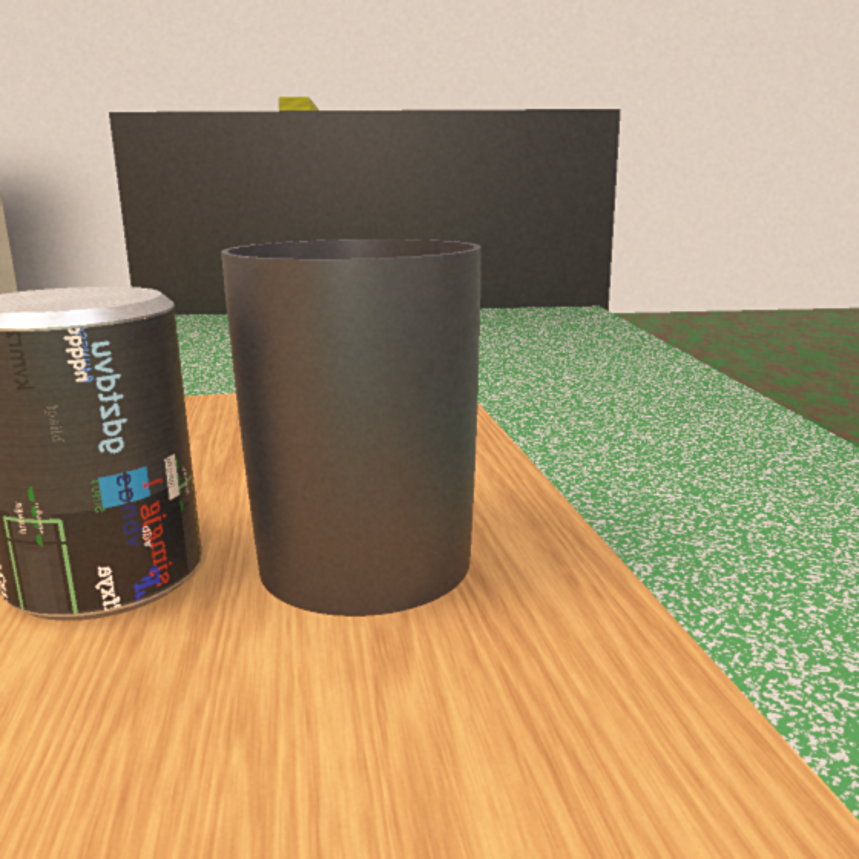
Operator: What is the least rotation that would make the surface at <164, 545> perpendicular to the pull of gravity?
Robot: 90°
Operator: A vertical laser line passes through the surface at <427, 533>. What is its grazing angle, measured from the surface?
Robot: 2°
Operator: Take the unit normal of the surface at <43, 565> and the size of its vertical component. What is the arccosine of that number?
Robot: 90°
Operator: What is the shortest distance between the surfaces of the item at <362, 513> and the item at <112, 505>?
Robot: 2.0 centimeters
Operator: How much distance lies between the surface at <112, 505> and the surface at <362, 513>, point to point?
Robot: 8.6 centimeters
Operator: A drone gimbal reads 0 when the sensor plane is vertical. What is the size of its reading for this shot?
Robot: 18°
